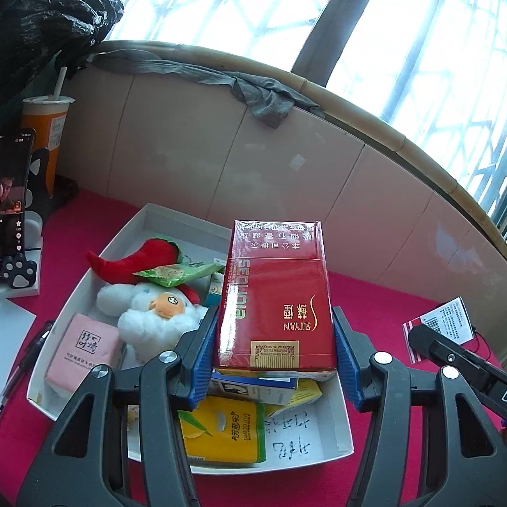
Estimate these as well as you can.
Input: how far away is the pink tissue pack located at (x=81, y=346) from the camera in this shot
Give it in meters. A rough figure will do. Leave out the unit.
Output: 0.13
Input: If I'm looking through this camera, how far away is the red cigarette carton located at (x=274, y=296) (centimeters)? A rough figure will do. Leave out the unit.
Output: 11
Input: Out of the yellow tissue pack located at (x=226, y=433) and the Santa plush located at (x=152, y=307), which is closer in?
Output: yellow tissue pack
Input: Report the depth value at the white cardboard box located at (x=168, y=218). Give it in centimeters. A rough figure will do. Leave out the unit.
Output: 33
